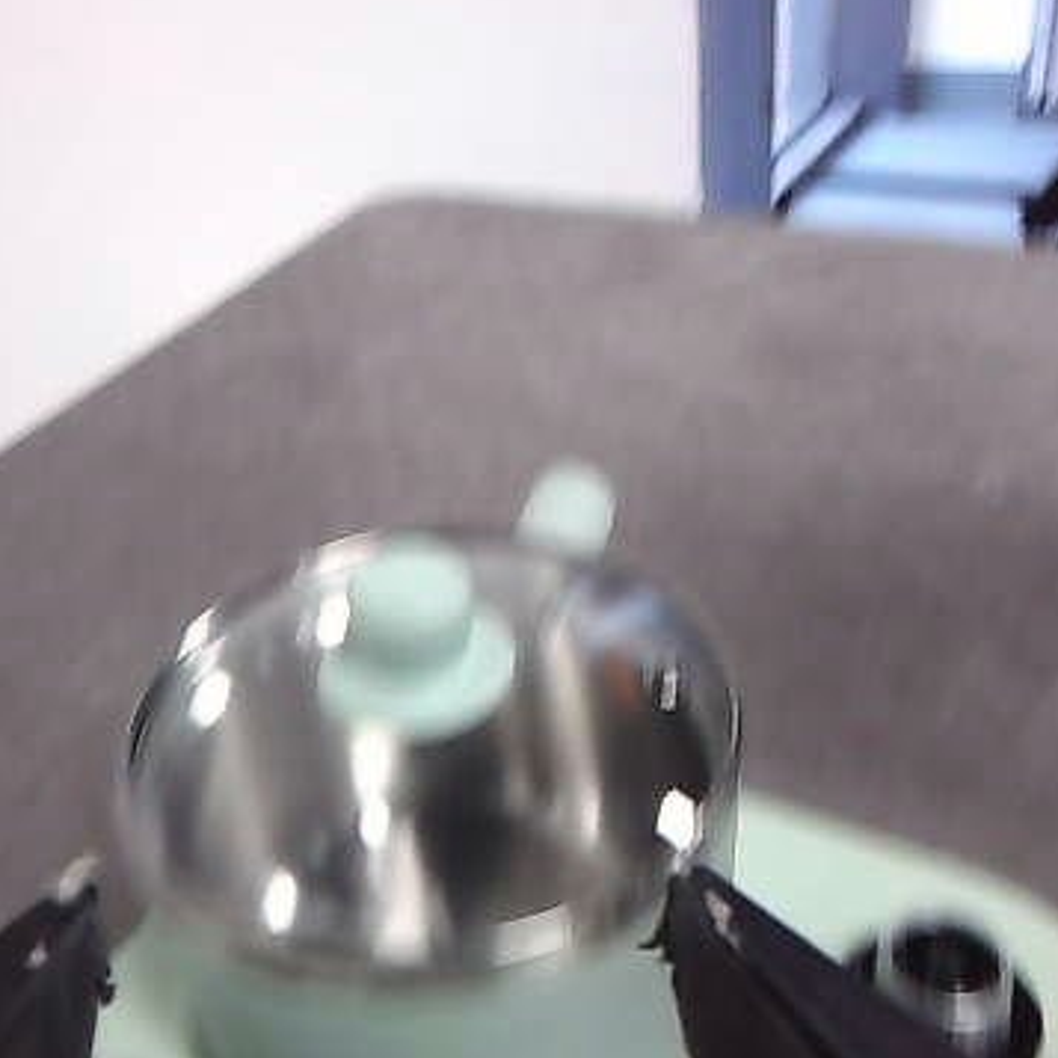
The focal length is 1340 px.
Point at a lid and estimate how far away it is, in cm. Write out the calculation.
Pixel: (431, 757)
Edges: (129, 855), (716, 660)
Size in pixels = sqrt((716 - 129)**2 + (855 - 660)**2) = 619 px
Real size ~ 15.1 cm
Depth = focal length * real size / size in pixels = 1340 * 15.1 / 619 = 32.7 cm
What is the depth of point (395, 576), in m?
0.325
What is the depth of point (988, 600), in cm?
57.6
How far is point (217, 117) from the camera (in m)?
0.905
